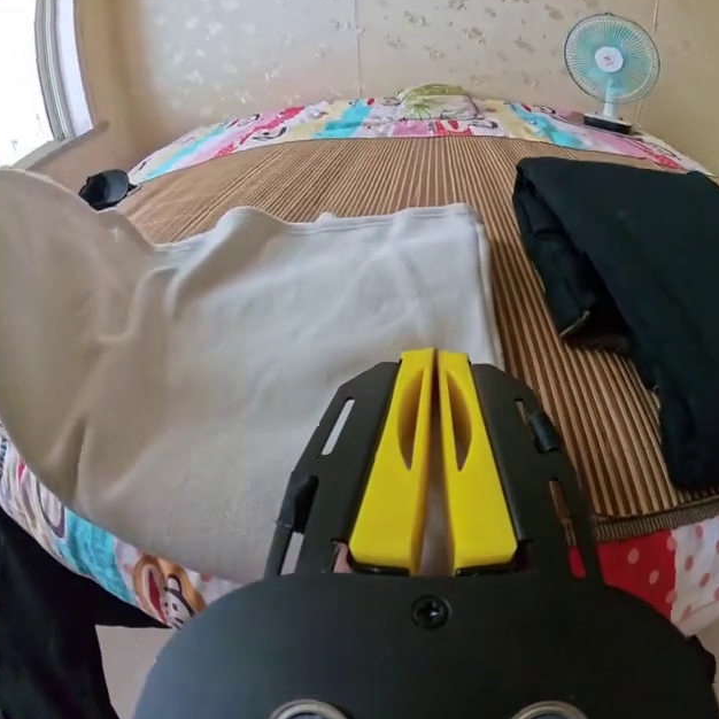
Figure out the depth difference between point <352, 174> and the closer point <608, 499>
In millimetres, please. 367 millimetres
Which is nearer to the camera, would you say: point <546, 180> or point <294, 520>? point <294, 520>
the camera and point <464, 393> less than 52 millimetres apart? no
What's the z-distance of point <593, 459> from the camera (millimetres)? 141 millimetres
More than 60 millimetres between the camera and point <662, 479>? yes
